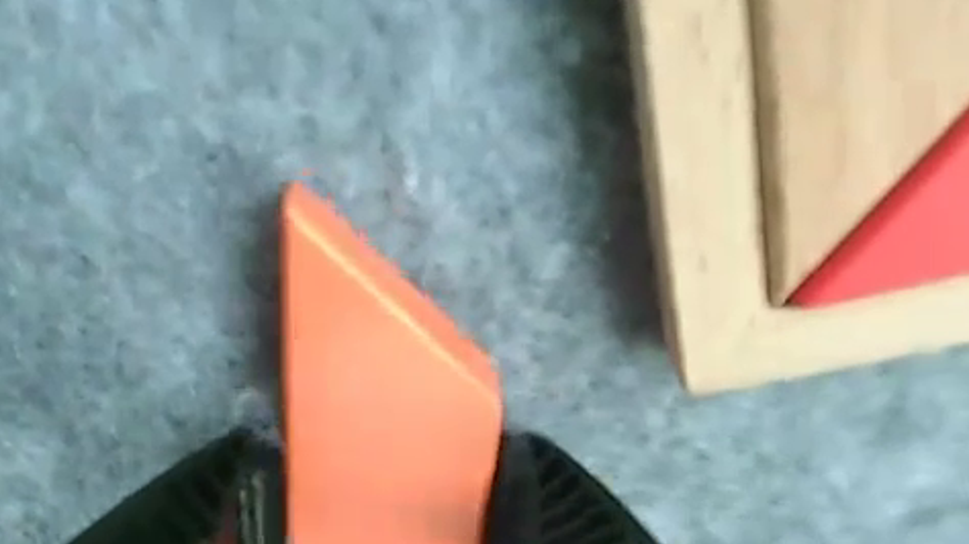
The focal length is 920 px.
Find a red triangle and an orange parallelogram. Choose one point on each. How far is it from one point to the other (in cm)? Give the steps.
Red triangle: at (920, 238), depth ≈ 9.1 cm
Orange parallelogram: at (393, 412), depth ≈ 10.3 cm
Difference in the image plane ≈ 5.4 cm
Depth difference = 10.3 - 9.1 = 1.2 cm
Total distance = √(difference in the image plane² + depth difference²) = √(5.4² + 1.2²) = 5.5 cm
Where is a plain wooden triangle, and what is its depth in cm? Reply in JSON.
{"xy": [865, 7], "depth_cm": 8.1}
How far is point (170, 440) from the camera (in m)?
0.12
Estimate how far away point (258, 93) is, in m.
0.10
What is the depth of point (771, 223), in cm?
9.1
